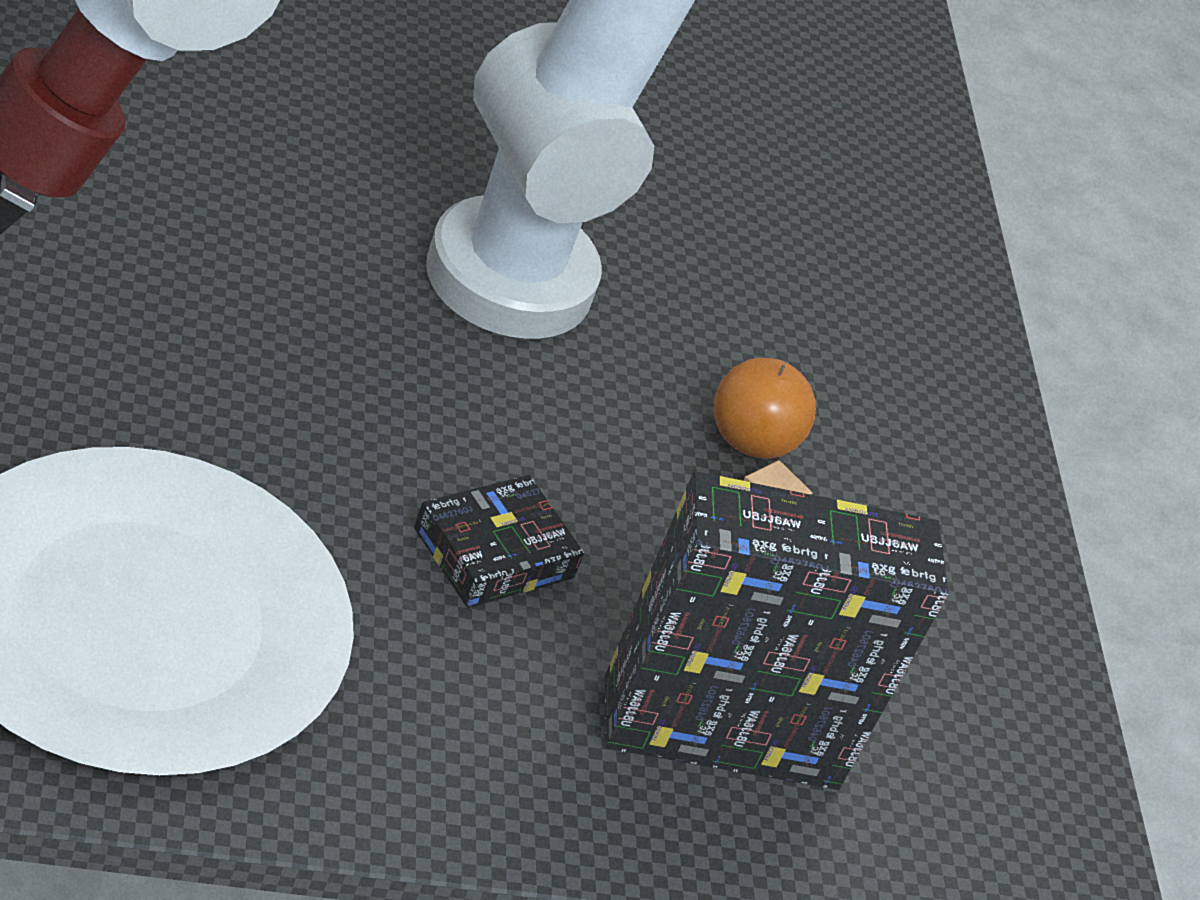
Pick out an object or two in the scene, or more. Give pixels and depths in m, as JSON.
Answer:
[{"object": "plate", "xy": [161, 612], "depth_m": 1.624}]

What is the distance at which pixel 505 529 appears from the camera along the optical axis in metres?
1.72

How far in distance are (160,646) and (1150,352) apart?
7.148 ft

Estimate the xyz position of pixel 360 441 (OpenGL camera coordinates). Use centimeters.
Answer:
(-16.4, 0.6, -178.3)

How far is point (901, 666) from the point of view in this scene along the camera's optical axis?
159.5 cm

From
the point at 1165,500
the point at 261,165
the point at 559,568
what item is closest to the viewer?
the point at 559,568

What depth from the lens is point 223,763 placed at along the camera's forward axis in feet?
5.06

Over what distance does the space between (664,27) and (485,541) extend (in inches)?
14.46

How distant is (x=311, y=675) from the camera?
5.286 ft

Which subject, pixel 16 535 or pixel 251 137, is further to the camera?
pixel 251 137

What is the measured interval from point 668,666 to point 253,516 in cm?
29.8

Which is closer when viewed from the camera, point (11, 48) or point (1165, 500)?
point (11, 48)

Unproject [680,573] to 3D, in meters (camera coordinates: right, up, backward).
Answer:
(0.048, -0.073, -1.543)

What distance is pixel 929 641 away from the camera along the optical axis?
180.0cm

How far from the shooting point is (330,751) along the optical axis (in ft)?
5.22

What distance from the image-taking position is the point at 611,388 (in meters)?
1.89

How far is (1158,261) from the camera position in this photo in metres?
3.67

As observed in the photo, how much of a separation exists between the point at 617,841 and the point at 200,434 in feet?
1.32
